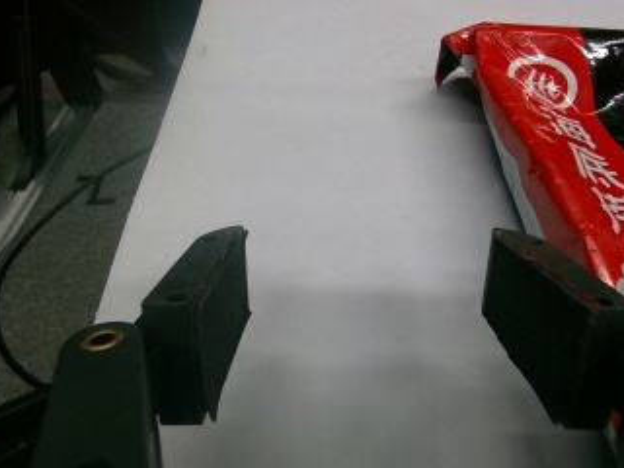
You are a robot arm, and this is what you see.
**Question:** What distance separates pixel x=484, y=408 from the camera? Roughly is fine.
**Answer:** 110 millimetres

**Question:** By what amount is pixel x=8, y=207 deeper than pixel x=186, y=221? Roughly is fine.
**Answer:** 824 millimetres

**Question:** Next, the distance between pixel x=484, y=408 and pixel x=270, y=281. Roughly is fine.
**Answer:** 72 millimetres

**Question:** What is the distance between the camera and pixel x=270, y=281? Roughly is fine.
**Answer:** 136 millimetres

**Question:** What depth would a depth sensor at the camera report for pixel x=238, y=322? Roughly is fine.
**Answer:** 92 millimetres

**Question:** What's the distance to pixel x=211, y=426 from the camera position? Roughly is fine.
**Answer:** 110 millimetres

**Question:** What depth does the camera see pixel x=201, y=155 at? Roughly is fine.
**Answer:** 173 millimetres

